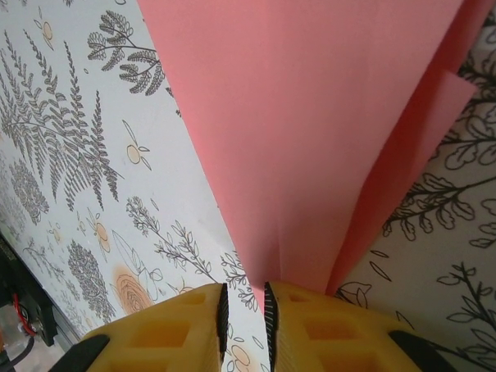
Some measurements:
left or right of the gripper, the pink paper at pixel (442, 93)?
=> right
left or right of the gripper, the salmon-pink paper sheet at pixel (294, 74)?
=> right
